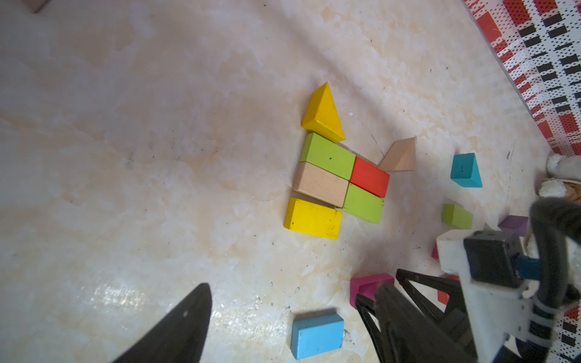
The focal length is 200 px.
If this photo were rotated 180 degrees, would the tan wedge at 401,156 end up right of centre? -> no
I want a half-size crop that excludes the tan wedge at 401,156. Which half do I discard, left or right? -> right
